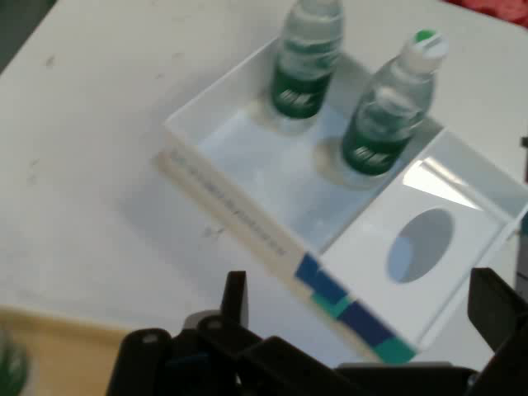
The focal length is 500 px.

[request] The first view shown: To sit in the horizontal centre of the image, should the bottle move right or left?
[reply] left
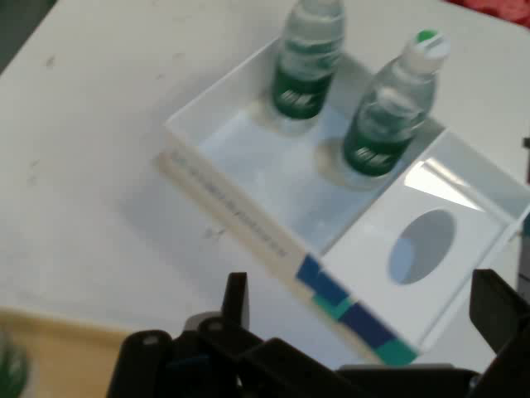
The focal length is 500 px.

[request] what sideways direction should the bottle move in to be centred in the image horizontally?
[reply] left
